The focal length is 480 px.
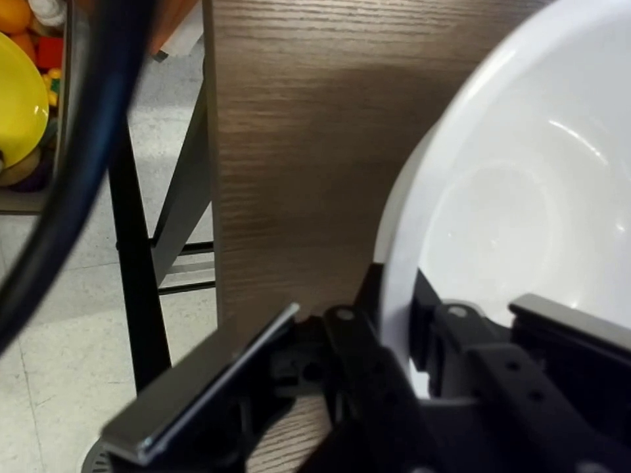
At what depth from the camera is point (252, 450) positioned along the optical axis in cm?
9.3

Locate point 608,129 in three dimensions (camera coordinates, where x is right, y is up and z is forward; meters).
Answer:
(0.124, 0.045, 0.206)

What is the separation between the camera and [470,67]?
0.228 meters

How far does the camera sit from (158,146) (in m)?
0.859

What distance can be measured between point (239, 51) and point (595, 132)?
0.504 ft

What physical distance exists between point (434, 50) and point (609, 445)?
0.184m

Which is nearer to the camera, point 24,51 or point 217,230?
point 217,230

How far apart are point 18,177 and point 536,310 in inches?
26.05

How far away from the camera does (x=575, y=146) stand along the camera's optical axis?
21.4 centimetres

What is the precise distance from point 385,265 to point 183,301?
865 millimetres

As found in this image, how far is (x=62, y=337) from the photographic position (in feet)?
2.840

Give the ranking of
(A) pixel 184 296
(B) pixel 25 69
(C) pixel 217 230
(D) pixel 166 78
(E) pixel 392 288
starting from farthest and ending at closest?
(A) pixel 184 296
(D) pixel 166 78
(B) pixel 25 69
(C) pixel 217 230
(E) pixel 392 288

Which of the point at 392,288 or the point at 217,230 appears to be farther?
the point at 217,230

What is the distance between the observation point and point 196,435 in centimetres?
8.6

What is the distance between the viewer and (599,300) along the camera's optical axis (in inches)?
9.17

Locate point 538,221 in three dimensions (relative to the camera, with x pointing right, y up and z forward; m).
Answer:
(0.105, 0.007, 0.228)

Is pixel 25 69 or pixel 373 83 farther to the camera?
pixel 25 69

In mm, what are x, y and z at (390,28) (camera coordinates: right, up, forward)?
(32, 89, 206)

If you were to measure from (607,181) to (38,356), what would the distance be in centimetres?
92.6

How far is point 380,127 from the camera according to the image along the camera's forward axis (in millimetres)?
215

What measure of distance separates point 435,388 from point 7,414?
974 mm

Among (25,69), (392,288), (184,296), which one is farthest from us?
(184,296)

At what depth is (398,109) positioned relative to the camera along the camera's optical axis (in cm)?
21.7
